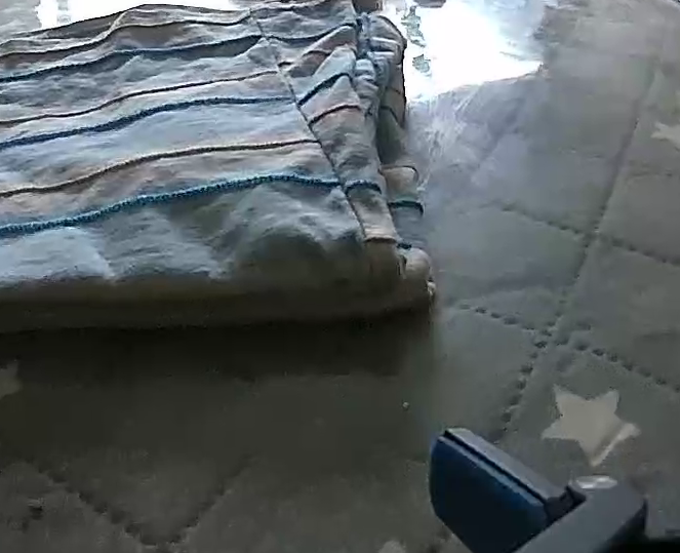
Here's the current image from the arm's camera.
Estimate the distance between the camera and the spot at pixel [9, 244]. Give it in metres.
0.229
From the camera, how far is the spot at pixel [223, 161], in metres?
0.247
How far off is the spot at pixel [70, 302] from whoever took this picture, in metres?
0.213
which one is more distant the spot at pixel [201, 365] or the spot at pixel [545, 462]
spot at pixel [201, 365]
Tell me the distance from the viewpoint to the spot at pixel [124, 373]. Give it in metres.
0.213
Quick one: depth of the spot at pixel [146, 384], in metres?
0.210
